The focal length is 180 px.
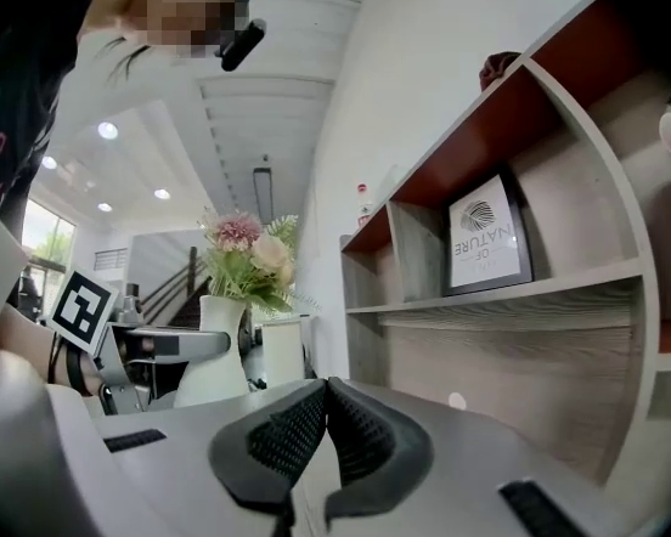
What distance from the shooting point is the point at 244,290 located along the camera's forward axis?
181 mm

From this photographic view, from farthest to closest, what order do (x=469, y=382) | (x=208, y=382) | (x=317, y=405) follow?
(x=469, y=382)
(x=208, y=382)
(x=317, y=405)

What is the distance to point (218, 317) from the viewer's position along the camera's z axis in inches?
7.09

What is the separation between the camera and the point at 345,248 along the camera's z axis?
2.118ft

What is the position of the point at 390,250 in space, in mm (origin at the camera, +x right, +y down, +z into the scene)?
(185, -60, 606)

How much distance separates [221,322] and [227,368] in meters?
0.053

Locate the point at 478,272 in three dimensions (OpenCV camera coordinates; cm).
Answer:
(23.9, 0.3, 26.7)

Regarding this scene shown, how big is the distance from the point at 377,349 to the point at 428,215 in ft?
1.545

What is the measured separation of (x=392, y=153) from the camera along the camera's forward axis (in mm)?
547

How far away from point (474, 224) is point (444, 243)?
99mm

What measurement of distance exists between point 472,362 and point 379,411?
36.7 centimetres

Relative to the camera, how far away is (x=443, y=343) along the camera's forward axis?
0.374 m

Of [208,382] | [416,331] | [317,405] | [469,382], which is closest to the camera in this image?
[317,405]

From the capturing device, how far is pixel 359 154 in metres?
0.799

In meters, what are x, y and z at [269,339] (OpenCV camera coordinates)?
(-0.513, 0.549, 1.301)

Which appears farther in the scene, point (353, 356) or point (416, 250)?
point (353, 356)

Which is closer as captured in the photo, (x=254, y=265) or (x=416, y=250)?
(x=254, y=265)

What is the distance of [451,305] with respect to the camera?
225 millimetres

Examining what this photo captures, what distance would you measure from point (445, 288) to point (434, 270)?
0.153 feet

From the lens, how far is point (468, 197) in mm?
312

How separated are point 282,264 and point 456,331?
378mm

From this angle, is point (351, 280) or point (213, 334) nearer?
point (213, 334)

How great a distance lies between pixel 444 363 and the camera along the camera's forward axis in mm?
360
